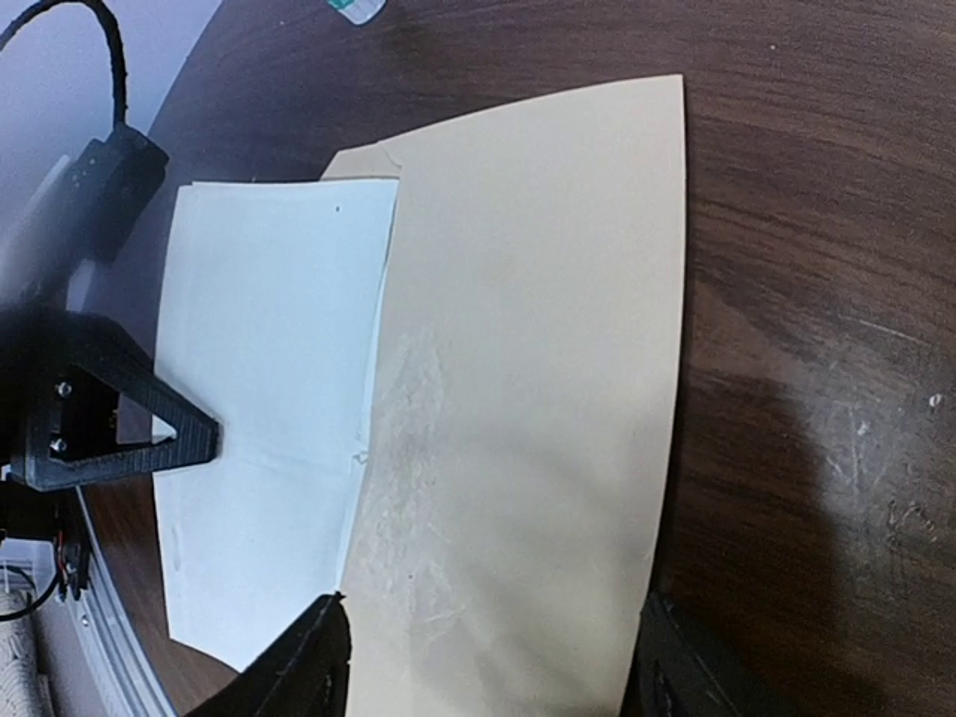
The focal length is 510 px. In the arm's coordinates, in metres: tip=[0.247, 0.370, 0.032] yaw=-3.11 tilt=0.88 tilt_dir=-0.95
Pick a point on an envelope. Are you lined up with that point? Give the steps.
Envelope: pixel (499, 560)
Spot straight below the gripper: (541, 608)
Error right in the picture ≈ -0.011 m
Error up in the picture ≈ 0.011 m
Picture right, in the arm's axes = (cos(yaw), sin(yaw)) = (cos(-3.11), sin(-3.11)) = (-1.000, -0.032)
Picture up, in the arm's axes = (-sin(yaw), cos(yaw)) = (0.032, -1.000)
Move = error right · picture right + error up · picture up = -0.011 · (-1.000, -0.032) + 0.011 · (0.032, -1.000) = (0.011, -0.011) m
Target = tip + move = (0.247, 0.370) + (0.011, -0.011) = (0.258, 0.359) m
Length of the move = √(0.011² + (-0.011)²) = 0.016 m
Lined up (within 0.02 m)? 0.016 < 0.02, so yes
